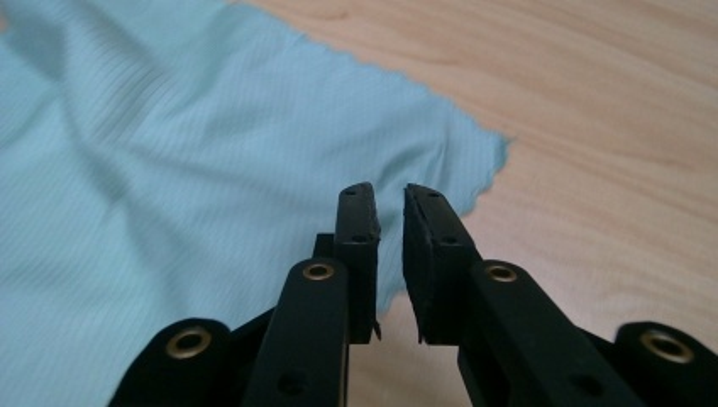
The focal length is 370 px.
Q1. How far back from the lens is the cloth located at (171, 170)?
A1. 15.6 centimetres

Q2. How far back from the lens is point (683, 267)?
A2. 14.1 centimetres

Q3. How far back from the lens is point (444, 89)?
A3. 17.7 centimetres

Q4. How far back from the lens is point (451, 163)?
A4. 15.9 centimetres

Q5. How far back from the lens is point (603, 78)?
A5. 18.2 centimetres

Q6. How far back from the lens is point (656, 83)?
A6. 18.1 centimetres

